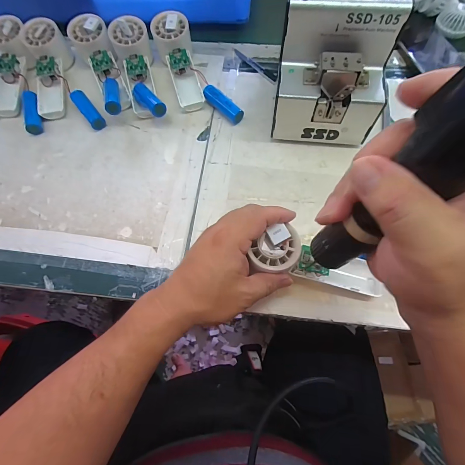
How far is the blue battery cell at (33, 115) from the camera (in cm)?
42.0
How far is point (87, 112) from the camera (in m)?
0.411
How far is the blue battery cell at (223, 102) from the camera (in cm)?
41.5
